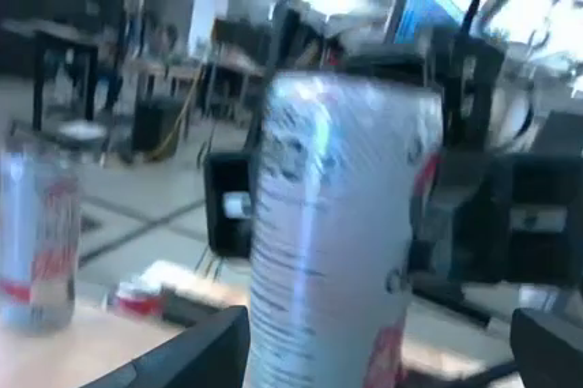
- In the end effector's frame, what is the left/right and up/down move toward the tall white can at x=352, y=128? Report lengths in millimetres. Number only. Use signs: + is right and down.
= (-7, -45)
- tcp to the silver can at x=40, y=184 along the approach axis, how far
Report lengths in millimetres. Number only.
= 234
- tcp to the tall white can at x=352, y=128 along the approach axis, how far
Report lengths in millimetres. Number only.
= 35
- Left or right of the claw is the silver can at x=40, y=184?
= left
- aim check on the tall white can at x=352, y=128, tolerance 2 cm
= no
